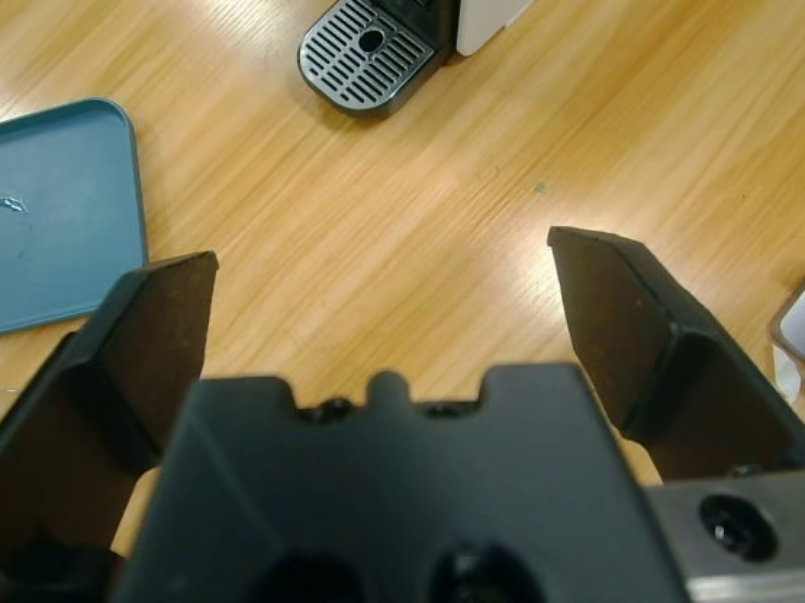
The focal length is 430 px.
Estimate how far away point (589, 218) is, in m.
0.30
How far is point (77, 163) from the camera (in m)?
0.34
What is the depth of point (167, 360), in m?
0.09
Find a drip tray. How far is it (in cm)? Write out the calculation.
Pixel: (361, 58)
Edges: (315, 25), (407, 93)
Size in pixels = √((407 - 315)² + (93 - 25)²) = 114 px
Actual size ≈ 8.5 cm
Depth = focal length × actual size / size in pixels = 430 × 8.5 / 114 = 32.1 cm
